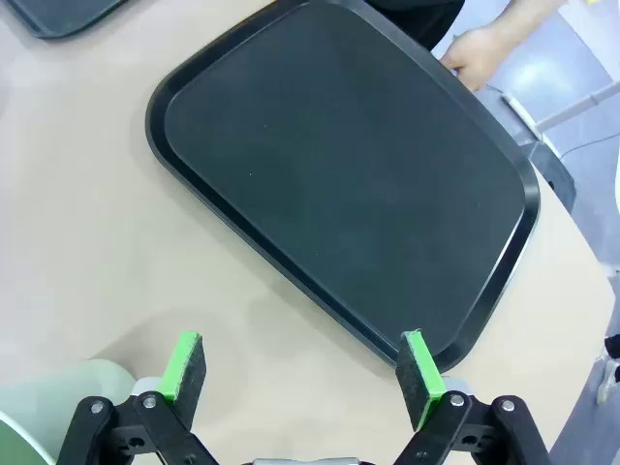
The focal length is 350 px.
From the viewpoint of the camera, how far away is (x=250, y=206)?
261 millimetres

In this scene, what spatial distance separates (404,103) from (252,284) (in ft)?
0.69

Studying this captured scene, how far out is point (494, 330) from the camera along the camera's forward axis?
0.30 metres

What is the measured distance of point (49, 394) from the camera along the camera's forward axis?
8.34 inches

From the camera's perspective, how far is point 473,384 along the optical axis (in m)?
0.29

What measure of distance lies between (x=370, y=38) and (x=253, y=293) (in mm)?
262

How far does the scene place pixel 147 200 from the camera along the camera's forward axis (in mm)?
246

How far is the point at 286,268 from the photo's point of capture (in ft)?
0.82

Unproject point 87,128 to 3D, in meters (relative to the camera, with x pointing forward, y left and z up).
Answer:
(0.239, 0.185, 0.093)

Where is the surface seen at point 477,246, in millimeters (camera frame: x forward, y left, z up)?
(299, -153, -6)

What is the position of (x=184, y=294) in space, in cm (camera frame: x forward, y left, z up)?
(24.7, 9.4, -4.0)

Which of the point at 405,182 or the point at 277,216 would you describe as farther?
the point at 405,182

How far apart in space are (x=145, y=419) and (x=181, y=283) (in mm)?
177

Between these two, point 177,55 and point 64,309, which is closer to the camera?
point 64,309

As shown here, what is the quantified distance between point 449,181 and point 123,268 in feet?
0.93

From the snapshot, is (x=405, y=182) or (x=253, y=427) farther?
(x=405, y=182)

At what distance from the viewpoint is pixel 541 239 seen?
0.33 metres

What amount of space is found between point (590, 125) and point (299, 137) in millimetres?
2041

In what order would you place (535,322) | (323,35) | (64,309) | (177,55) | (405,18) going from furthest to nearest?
(405,18) → (535,322) → (323,35) → (177,55) → (64,309)

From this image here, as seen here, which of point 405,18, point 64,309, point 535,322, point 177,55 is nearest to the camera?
point 64,309

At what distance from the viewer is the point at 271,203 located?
0.26 m

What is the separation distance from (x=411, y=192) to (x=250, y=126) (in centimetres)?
14.5

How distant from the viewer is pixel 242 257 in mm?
258
